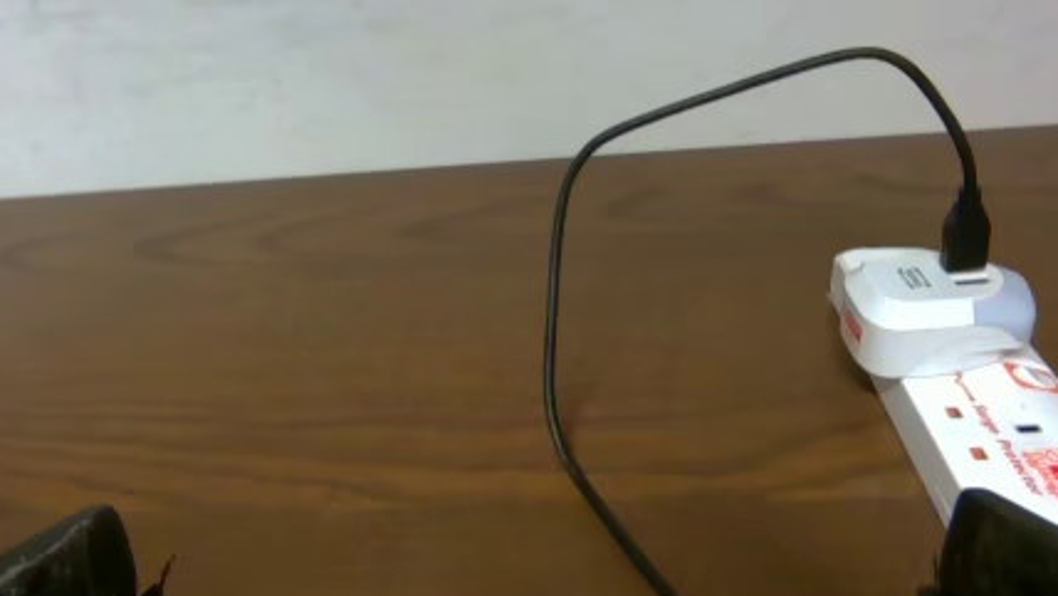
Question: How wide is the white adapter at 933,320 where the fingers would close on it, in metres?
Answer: Probably around 0.052 m.

